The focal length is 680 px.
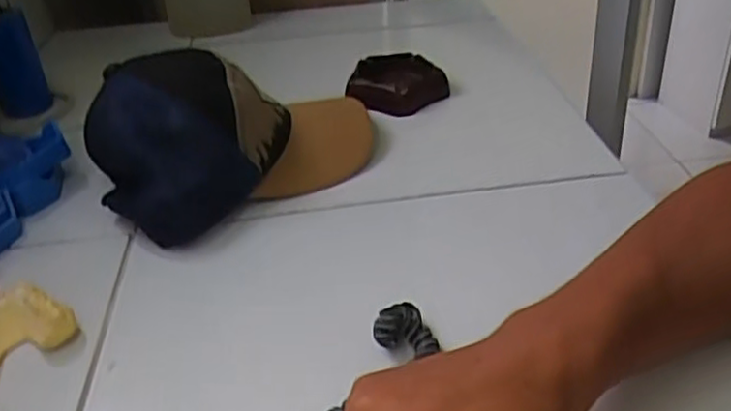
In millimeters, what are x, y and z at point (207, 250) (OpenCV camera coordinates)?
(-119, 34, 521)

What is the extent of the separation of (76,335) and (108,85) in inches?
7.82

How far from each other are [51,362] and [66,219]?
6.05 inches

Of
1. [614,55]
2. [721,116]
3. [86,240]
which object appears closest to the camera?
[86,240]

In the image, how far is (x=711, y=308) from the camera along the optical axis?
1.145 ft

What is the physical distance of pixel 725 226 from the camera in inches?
14.70

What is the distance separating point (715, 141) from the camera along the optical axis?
213.6 cm

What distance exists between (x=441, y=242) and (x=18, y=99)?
46.4 cm

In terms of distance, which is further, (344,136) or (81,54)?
(81,54)

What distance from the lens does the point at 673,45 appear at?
2.398 meters

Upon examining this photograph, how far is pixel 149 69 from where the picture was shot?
1.784 ft

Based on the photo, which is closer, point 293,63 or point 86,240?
point 86,240

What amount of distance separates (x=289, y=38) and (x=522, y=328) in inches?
25.46

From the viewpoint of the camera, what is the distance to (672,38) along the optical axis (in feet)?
7.810

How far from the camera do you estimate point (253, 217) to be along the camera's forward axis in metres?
0.535

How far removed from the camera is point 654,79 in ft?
7.941

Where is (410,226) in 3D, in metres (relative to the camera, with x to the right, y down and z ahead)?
(0.036, 0.017, 0.553)

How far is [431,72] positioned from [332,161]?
0.670 ft

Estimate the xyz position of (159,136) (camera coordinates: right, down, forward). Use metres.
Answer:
(-0.154, -0.052, 0.515)

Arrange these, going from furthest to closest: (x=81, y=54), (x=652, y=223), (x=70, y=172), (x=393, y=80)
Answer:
(x=81, y=54)
(x=393, y=80)
(x=70, y=172)
(x=652, y=223)

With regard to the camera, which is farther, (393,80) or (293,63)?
(293,63)

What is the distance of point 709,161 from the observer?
210.4 cm

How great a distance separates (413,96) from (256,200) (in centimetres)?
22.6
